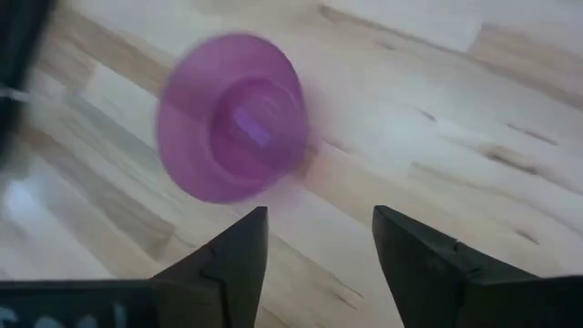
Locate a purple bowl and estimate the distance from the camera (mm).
[231, 115], 256 millimetres
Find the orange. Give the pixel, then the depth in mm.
I can't find the orange in this picture.
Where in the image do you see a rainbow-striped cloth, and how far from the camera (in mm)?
I don't see the rainbow-striped cloth anywhere in the frame.
